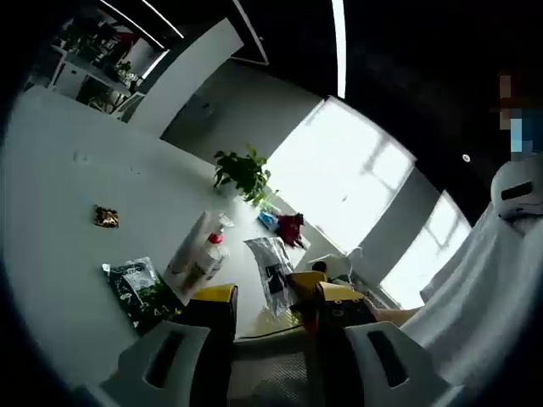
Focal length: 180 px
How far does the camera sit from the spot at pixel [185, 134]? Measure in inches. 117.8 in
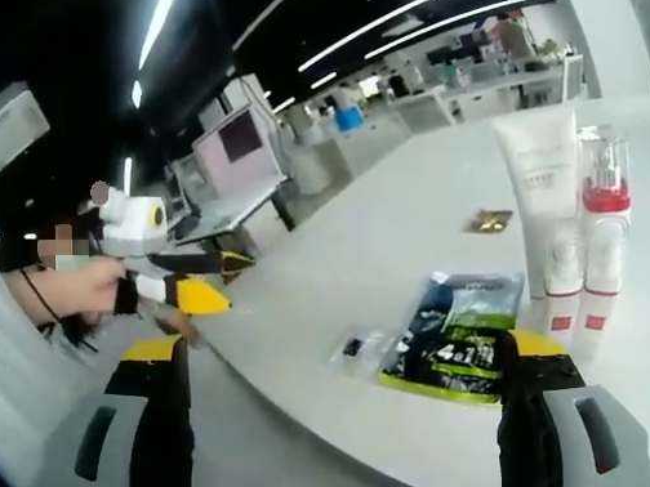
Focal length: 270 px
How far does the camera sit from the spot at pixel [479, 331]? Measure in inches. 8.8 in
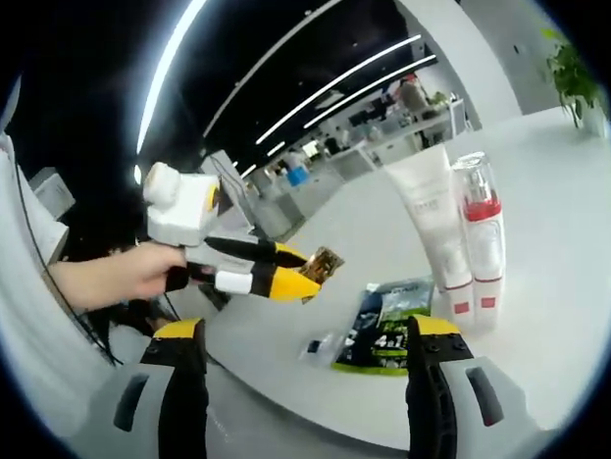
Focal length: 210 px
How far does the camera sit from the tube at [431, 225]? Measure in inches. 6.6 in
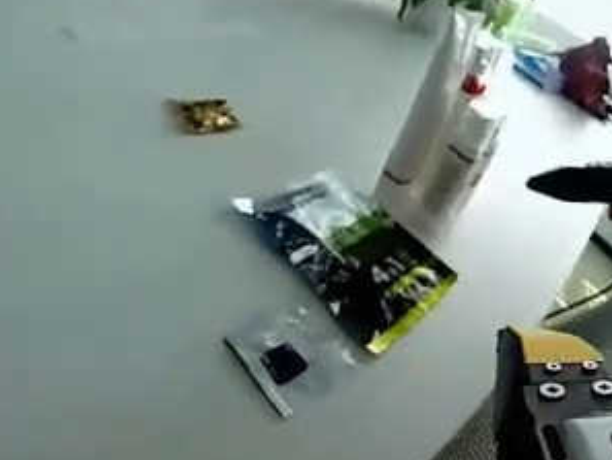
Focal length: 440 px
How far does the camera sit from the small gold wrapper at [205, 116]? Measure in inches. 16.7 in
